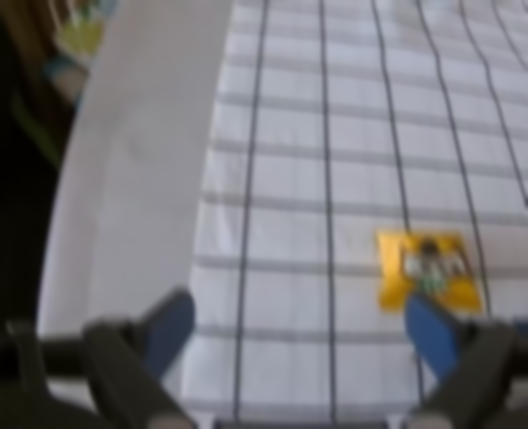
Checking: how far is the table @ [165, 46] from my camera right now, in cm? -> 32cm.
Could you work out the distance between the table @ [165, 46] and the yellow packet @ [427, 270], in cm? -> 25cm.
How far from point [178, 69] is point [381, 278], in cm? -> 20cm.
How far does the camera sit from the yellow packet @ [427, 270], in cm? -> 22cm.
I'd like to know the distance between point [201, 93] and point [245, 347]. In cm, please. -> 17cm.
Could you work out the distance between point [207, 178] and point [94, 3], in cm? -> 54cm.
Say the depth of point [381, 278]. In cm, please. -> 24cm.
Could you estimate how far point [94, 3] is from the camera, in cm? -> 62cm.
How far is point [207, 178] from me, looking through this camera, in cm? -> 26cm.
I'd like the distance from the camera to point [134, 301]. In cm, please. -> 23cm.
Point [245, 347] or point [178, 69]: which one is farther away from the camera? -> Point [178, 69].
